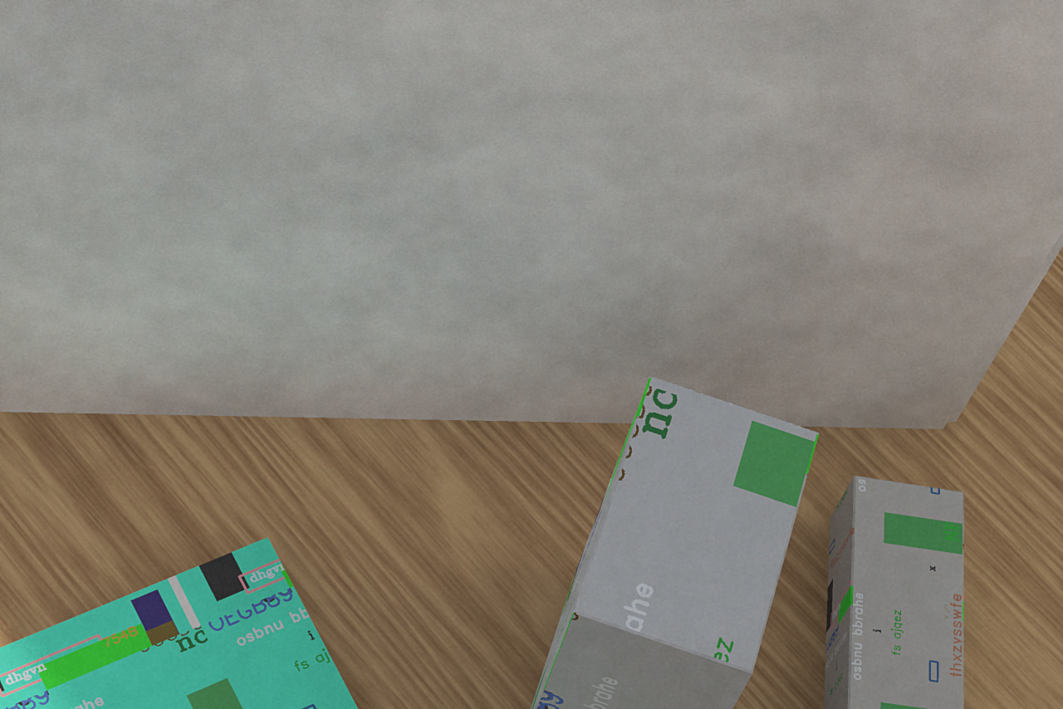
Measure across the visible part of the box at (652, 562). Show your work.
Physical size ≈ 7.0 cm
Edges: (587, 541), (771, 601)
Size in the image = √((771 - 587)² + (601 - 541)²) = 194 px
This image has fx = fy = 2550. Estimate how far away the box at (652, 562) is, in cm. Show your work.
Distance from the camera = focal length · physical size / size in the image = 2550 · 7.0 / 194 = 92.0 cm
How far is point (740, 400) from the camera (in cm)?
108.0
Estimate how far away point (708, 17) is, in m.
0.845
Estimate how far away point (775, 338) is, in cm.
103.5
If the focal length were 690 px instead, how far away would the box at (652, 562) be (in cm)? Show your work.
Distance from the camera = focal length · physical size / size in the image = 690 · 7.0 / 194 = 24.9 cm
